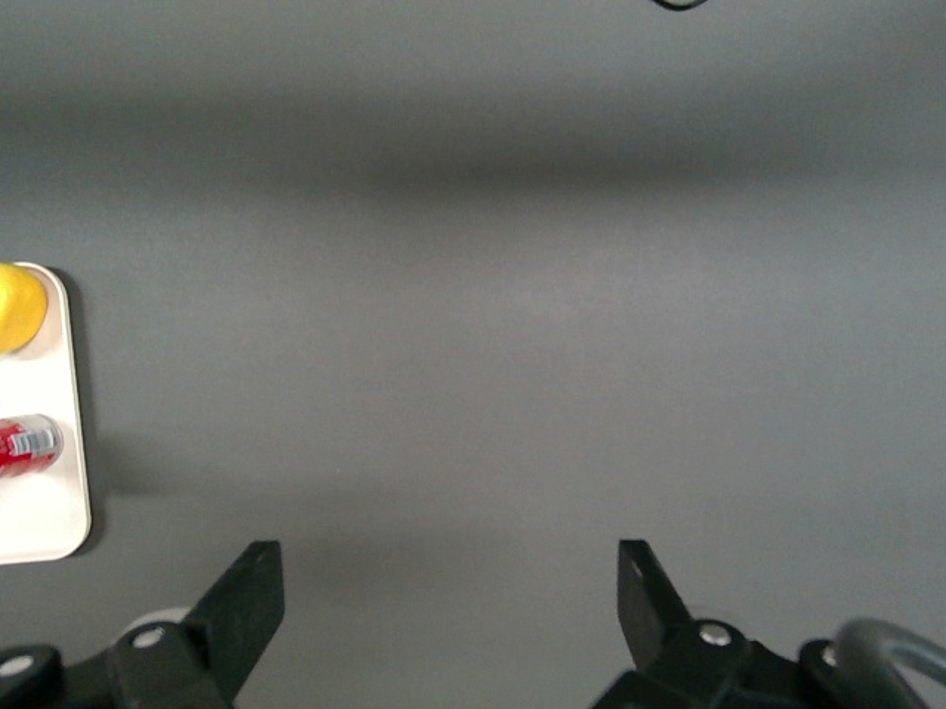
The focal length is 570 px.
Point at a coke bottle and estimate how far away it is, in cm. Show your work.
Location: (25, 445)
Opposite edges: (31, 415), (31, 470)
Span in the image = 470 - 415 = 55 px
Actual span ≈ 4.9 cm
Distance from the camera = focal length × actual span / span in the image = 570 × 4.9 / 55 = 50.8 cm
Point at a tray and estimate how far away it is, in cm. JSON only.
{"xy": [65, 502], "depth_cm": 50.4}
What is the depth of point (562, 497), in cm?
51.3
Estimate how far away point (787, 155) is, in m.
0.51
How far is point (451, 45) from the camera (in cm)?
50.1
